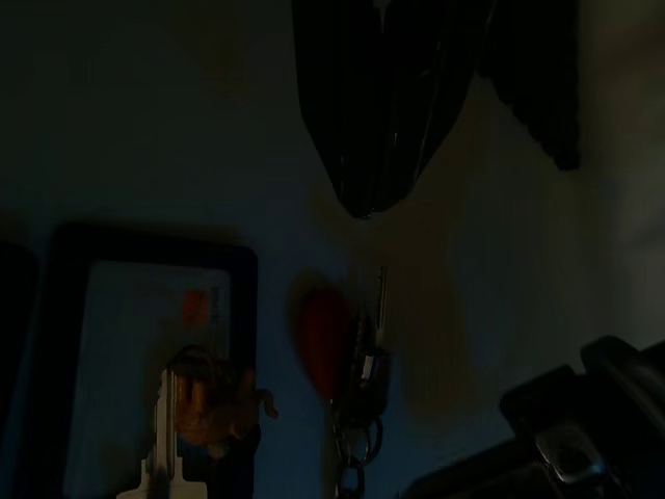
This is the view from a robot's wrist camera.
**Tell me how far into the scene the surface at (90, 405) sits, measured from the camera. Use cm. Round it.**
13 centimetres

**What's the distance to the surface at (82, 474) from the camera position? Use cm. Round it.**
12 centimetres

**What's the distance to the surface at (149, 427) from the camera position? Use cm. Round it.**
14 centimetres

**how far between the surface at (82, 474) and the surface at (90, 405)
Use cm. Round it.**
2 centimetres

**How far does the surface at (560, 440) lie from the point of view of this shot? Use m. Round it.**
0.14 metres

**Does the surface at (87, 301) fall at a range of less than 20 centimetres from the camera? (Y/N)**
Y

